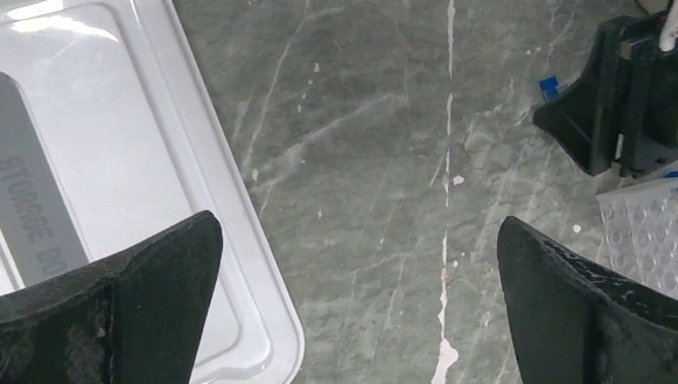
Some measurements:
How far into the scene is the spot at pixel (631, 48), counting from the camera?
25.2 centimetres
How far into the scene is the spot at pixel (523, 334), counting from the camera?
12.0 centimetres
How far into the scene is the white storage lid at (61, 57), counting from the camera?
28.9 centimetres
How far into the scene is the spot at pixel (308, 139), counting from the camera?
33.5 centimetres
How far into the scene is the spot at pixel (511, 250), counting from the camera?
13.1 centimetres
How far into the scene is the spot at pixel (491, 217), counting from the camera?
37.0 centimetres
